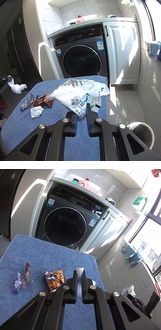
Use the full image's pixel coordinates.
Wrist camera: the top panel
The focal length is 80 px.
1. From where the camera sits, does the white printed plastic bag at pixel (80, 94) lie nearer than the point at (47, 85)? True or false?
True.
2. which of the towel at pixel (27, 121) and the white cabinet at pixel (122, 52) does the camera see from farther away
The white cabinet.
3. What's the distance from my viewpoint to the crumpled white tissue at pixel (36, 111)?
29.7 cm.
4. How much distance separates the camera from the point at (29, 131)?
22.4 cm.
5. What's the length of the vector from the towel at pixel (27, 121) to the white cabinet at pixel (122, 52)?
99.8 cm.
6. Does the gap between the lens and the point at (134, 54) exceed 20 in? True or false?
True.
